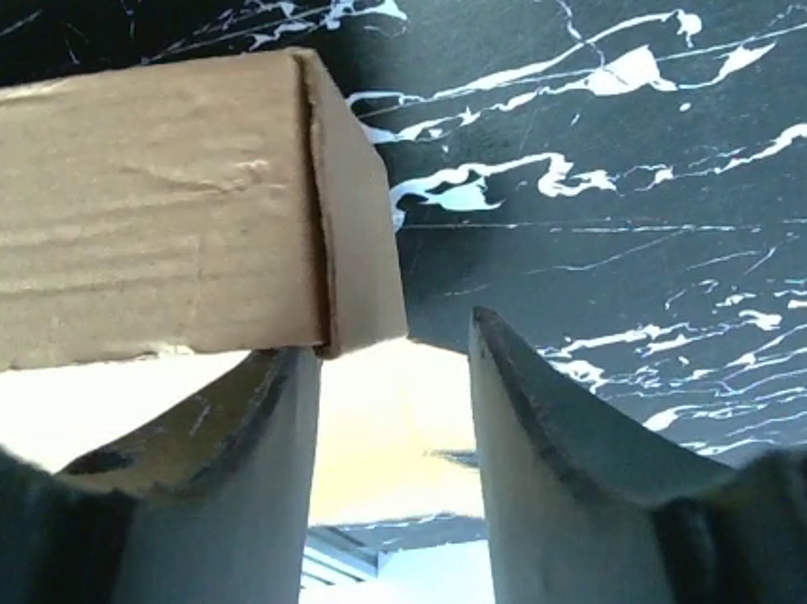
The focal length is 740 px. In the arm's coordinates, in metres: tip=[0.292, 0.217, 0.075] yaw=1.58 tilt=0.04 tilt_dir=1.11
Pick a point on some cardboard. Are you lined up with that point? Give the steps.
Cardboard: pixel (195, 204)
Spot straight below the gripper: (388, 92)
Error right in the image ~ -0.028 m
Error up in the image ~ 0.052 m (as if seen from straight overhead; perspective puts the point's pixel below the landing spot)
Image right, in the arm's axes = (cos(yaw), sin(yaw)) = (cos(1.58), sin(1.58)) = (-0.009, 1.000)
Image up, in the arm's axes = (-sin(yaw), cos(yaw)) = (-1.000, -0.009)
Move = error right * image right + error up * image up = -0.028 * (-0.009, 1.000) + 0.052 * (-1.000, -0.009) = (-0.052, -0.028) m
Target = tip + move = (0.292, 0.217) + (-0.052, -0.028) = (0.240, 0.189) m
Length of the move = sqrt((-0.052)**2 + (-0.028)**2) = 0.059 m
Lined up (within 0.02 m)? 0.059 >= 0.02, so no
